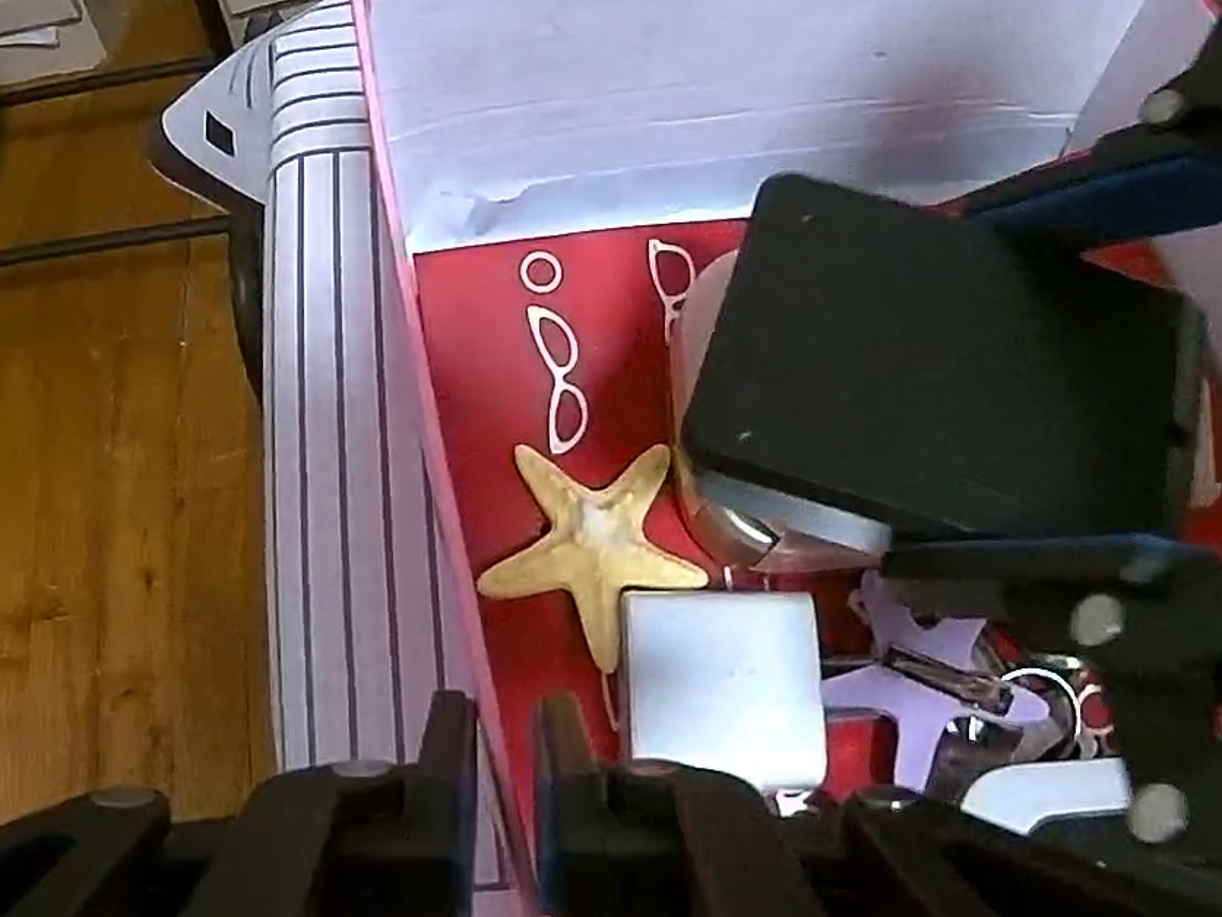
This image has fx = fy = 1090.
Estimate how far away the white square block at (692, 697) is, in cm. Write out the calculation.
Actual span ~ 4.2 cm
Edge pixels: (620, 697), (822, 697)
Span in the image = 822 - 620 = 202 px
Depth = focal length * actual span / span in the image = 1090 * 4.2 / 202 = 22.7 cm
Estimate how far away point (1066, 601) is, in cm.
13.4
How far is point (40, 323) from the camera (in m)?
1.043
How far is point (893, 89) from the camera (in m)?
0.252
